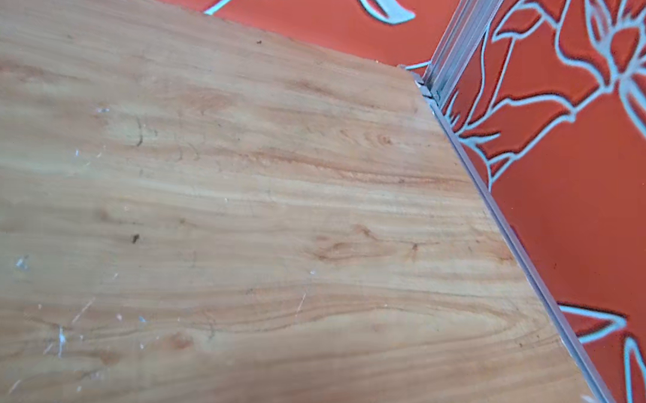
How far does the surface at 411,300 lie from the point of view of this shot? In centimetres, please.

about 26.0 cm

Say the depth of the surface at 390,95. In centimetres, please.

about 44.9 cm

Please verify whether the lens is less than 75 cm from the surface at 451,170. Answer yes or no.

yes

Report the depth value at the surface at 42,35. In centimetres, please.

about 32.6 cm

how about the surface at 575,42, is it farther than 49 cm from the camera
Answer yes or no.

no

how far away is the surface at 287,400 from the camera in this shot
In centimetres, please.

about 19.5 cm

